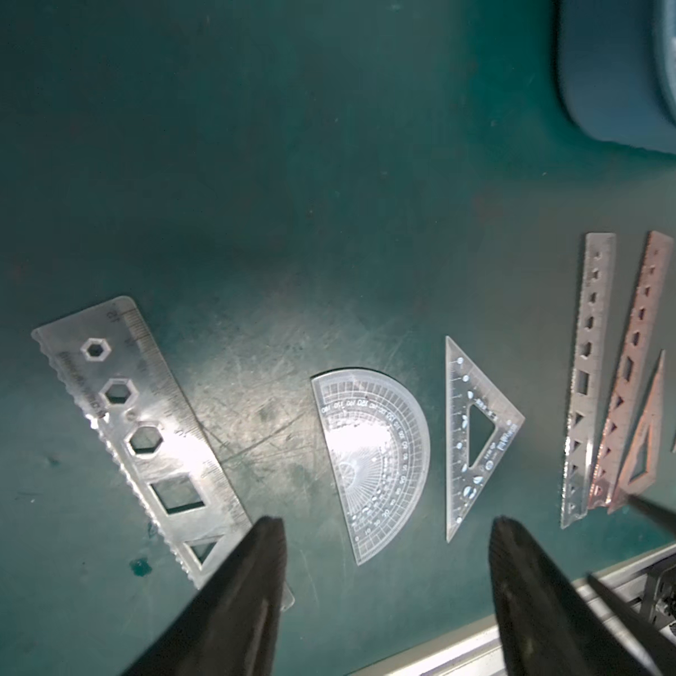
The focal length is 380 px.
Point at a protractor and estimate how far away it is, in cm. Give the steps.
Location: (376, 457)
Edge pixels: (332, 471), (430, 446)
Size in the image = sqrt((430 - 332)^2 + (471 - 446)^2) = 101 px
True size ≈ 5.6 cm
Distance from the camera = focal length * true size / size in the image = 380 * 5.6 / 101 = 21.1 cm
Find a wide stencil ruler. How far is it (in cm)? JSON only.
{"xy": [148, 421], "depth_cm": 14.7}
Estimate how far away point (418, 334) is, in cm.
19.9
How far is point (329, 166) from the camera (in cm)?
16.3
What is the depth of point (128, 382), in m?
0.142
